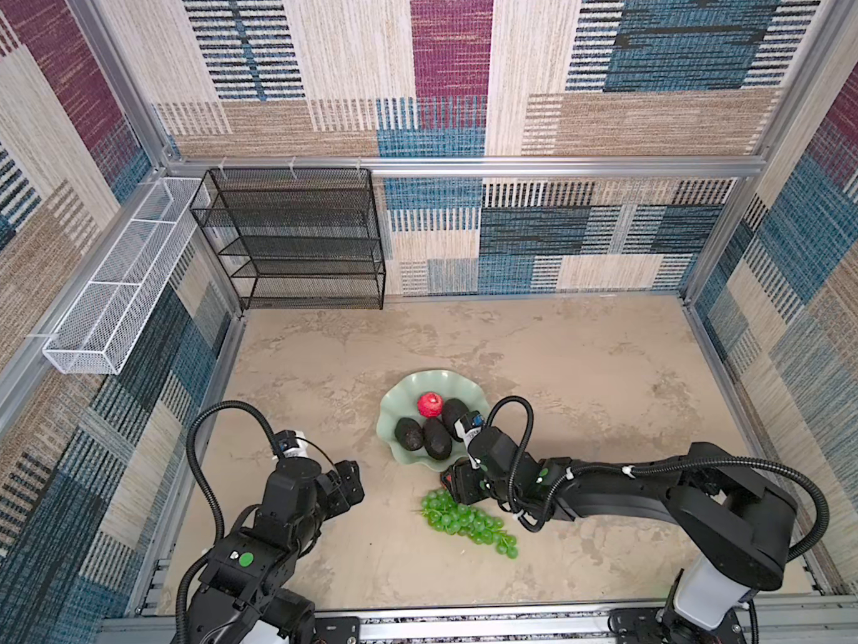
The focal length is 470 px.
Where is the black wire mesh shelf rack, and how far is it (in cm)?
(286, 238), 112.7 cm
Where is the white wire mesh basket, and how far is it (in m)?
(95, 335), 0.714 m
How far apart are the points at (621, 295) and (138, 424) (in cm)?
114.5
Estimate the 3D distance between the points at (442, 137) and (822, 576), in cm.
107.8
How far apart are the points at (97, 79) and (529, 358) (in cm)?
96.7
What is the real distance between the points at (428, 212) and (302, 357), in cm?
45.4
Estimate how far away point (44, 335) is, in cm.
65.0
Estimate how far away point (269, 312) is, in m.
1.23
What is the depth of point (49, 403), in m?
0.68
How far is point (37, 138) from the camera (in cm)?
66.6
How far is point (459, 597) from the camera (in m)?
0.80
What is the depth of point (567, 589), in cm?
80.1
